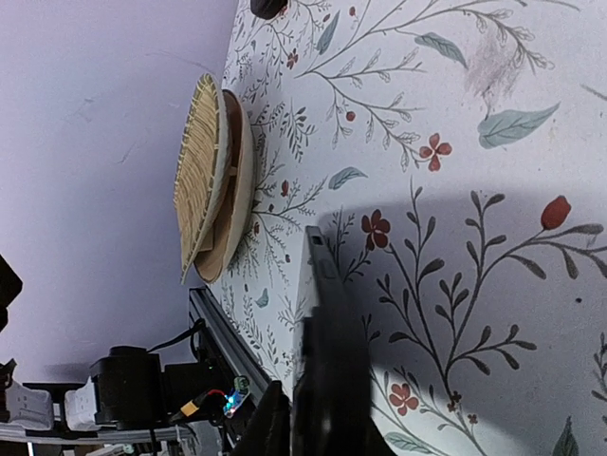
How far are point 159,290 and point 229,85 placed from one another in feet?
1.14

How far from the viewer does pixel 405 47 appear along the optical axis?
0.13 metres

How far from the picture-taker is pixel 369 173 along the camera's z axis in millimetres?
152

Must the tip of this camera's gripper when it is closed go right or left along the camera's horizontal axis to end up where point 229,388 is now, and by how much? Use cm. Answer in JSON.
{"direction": "left", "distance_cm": 8.0}

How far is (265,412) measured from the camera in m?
0.07

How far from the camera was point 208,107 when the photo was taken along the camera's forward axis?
31.8cm

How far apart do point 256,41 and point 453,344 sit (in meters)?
0.34

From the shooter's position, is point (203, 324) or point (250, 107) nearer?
point (250, 107)

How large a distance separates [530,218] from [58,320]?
61.3 cm

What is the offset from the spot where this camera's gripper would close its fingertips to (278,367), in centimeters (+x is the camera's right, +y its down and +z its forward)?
(-2.1, 5.2, 13.0)

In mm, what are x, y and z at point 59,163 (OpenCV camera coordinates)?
(-376, -95, 390)

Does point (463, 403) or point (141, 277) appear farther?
point (141, 277)

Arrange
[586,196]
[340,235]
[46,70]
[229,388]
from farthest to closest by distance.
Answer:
[46,70] > [229,388] > [340,235] > [586,196]

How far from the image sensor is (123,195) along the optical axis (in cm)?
45.1

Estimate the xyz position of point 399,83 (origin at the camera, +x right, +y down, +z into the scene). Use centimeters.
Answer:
(4.4, -6.6, 13.5)

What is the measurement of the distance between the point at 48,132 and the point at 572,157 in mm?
572

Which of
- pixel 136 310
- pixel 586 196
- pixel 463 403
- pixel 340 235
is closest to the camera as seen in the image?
pixel 586 196

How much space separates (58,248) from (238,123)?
1.293ft

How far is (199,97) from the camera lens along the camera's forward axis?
1.041 feet

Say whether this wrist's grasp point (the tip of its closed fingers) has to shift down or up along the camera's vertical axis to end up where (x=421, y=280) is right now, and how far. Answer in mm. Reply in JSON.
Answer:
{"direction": "up", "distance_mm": 31}

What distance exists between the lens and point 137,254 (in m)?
0.48

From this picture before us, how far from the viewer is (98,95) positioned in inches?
15.84

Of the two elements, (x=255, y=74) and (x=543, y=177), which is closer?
(x=543, y=177)

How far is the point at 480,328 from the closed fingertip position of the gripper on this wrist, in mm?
61

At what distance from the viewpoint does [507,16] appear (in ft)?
0.28

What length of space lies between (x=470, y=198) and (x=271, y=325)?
17.9 cm

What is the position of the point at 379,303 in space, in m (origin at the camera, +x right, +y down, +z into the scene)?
(0.034, 0.035, 0.140)
